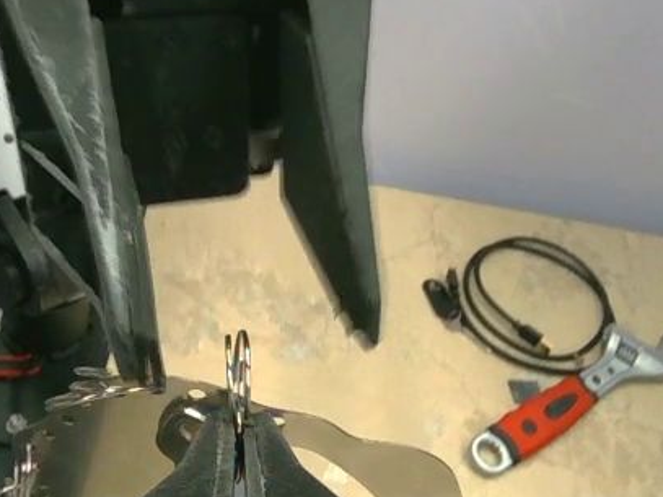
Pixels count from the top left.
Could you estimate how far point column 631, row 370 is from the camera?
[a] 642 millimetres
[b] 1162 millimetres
a
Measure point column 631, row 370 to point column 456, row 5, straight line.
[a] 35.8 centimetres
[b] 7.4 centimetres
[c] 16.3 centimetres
a
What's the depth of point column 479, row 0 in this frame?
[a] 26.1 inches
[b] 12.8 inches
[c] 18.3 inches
a
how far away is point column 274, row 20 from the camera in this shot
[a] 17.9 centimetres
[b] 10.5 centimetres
a
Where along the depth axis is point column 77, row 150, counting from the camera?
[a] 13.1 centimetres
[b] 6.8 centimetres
a
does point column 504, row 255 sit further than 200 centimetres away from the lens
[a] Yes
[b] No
b
